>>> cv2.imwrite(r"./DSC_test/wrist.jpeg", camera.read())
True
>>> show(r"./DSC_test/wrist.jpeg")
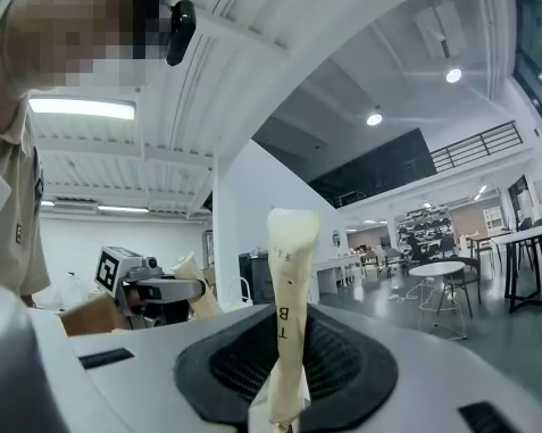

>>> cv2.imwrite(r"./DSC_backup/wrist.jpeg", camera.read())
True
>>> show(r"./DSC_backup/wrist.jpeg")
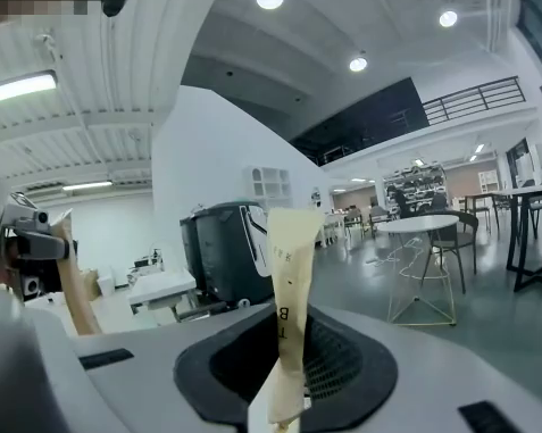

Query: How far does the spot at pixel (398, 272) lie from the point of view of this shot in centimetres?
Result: 163 cm
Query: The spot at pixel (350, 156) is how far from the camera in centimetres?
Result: 587 cm
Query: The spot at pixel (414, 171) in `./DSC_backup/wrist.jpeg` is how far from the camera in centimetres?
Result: 423 cm
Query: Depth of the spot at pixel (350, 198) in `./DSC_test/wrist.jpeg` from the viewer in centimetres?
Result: 766 cm
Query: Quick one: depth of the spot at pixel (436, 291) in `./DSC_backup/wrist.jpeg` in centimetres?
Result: 99 cm
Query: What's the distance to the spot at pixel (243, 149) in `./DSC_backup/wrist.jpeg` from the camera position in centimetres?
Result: 334 cm
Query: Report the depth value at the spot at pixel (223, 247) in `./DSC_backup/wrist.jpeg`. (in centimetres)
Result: 157 cm
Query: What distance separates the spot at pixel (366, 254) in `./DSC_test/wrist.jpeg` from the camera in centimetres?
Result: 490 cm
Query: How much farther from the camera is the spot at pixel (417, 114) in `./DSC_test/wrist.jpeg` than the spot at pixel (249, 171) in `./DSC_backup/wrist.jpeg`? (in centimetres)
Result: 124 cm
